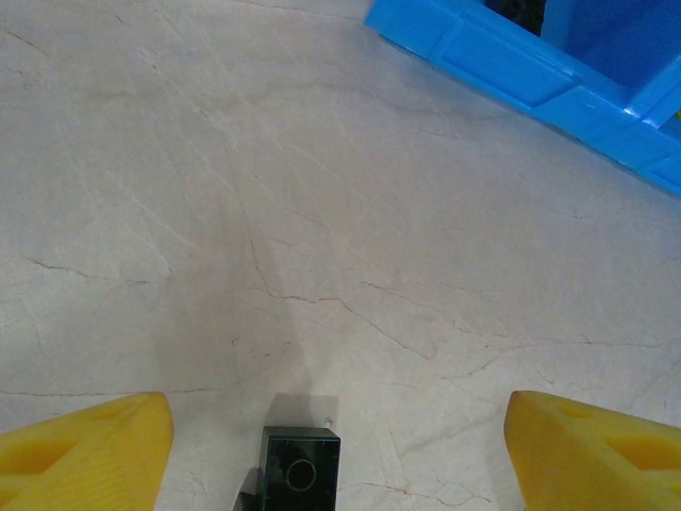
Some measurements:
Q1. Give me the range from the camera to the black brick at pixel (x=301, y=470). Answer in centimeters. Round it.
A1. 18 cm.

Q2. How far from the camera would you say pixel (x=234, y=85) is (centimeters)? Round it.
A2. 21 cm.

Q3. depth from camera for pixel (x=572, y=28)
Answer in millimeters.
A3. 276 mm.

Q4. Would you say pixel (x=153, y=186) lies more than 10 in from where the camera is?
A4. No.

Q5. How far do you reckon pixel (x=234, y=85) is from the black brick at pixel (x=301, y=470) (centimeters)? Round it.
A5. 19 cm.

